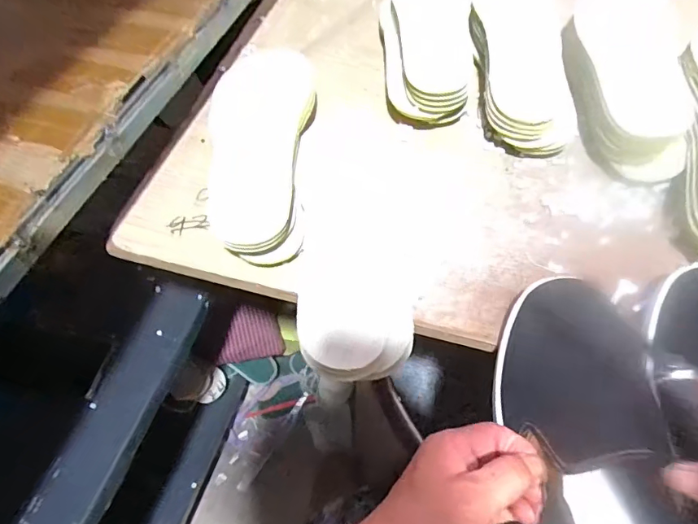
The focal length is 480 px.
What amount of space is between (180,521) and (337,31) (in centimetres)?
75.2

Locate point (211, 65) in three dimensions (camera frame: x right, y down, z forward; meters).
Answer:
(-0.151, -0.216, 0.522)

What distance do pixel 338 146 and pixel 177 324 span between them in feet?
0.98

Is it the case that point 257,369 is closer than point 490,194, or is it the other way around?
point 490,194

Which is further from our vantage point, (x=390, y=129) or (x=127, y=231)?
(x=390, y=129)

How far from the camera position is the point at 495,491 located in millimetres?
241

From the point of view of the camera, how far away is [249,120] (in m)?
0.45

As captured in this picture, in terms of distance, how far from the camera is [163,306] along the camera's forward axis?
59.2 cm

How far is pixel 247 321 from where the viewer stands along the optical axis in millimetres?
848

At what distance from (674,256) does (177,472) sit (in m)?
0.75

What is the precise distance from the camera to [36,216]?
314 millimetres

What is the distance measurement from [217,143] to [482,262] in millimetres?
254

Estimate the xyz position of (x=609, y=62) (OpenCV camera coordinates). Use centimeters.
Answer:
(24.9, -19.0, 45.4)

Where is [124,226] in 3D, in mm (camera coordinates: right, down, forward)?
(-194, -31, 412)

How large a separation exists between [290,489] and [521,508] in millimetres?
732

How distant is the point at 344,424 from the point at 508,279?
0.64 meters

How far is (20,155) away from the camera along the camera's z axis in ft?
1.12

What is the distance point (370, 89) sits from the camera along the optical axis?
0.49 metres

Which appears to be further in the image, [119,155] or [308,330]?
[119,155]

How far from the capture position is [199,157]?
0.46m

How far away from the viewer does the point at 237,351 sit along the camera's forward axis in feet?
2.82

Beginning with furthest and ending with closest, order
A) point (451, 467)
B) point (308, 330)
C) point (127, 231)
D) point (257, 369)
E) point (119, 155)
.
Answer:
1. point (257, 369)
2. point (127, 231)
3. point (119, 155)
4. point (308, 330)
5. point (451, 467)

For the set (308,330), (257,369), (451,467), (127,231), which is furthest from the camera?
(257,369)
